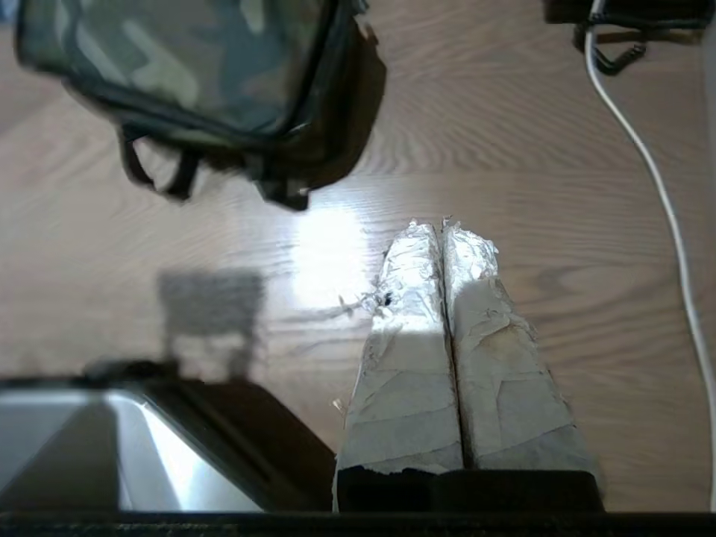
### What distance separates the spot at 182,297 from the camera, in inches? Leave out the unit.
26.5

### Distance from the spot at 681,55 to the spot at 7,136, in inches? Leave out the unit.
37.7

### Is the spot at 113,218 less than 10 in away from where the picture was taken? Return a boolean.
false

